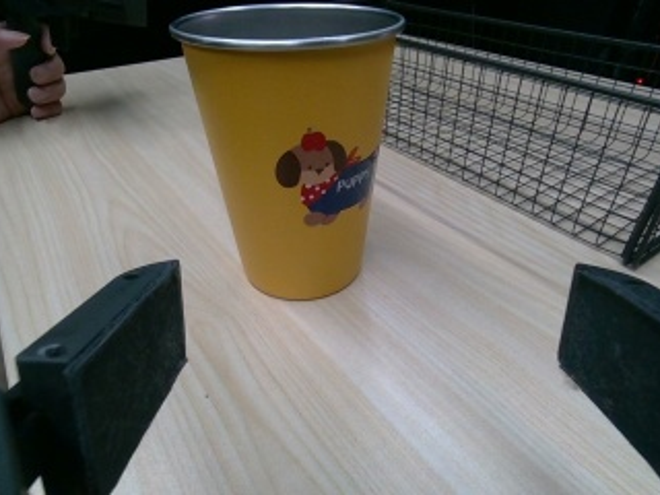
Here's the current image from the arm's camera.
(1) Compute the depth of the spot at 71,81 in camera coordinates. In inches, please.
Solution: 20.2 in
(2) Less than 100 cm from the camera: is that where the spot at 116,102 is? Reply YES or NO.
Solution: YES
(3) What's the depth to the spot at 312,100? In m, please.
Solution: 0.146 m
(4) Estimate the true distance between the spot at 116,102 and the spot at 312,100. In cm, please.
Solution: 38.0 cm
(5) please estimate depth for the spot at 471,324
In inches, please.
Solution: 7.6 in
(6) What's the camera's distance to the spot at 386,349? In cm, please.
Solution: 18.2 cm
